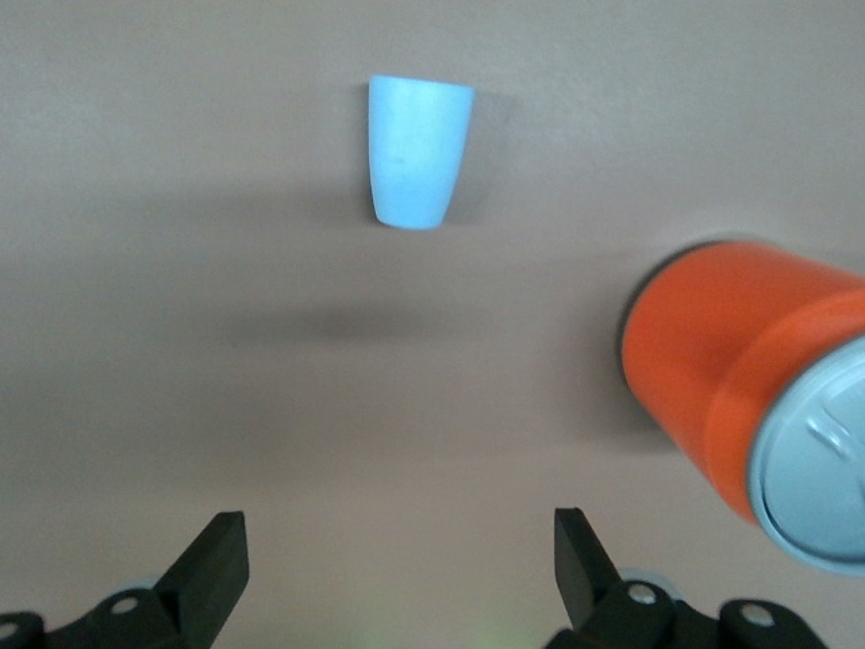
Looking at the gripper camera image, is the small light-blue tapered plastic cup at [419, 118] narrower than 0.2 m? Answer yes or no.
Yes

Keeping the small light-blue tapered plastic cup at [419, 118] where it is, which way must the orange can at [744, 331] be moved to reach it, right or left?
Left

Using the orange can at [744, 331] as the anchor, which vertical direction in the image is the grey lid at [806, 469]? Answer up or down.
Down

